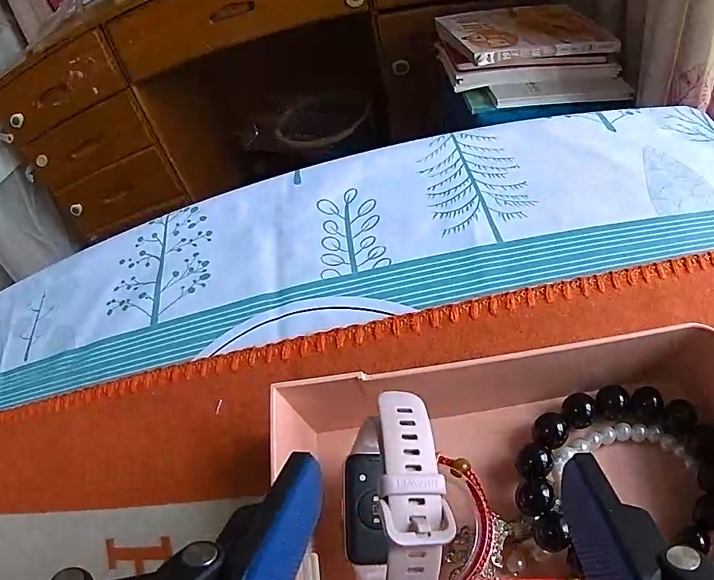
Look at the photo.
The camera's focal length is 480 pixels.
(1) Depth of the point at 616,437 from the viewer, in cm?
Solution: approx. 16.9 centimeters
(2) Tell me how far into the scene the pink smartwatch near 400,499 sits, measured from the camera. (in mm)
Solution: approx. 121 millimeters
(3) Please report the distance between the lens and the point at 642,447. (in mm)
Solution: approx. 165 millimeters
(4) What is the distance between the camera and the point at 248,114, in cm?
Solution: approx. 124.7 centimeters
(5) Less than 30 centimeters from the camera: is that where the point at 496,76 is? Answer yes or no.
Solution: no
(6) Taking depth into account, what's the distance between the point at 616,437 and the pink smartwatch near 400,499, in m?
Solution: approx. 0.106 meters
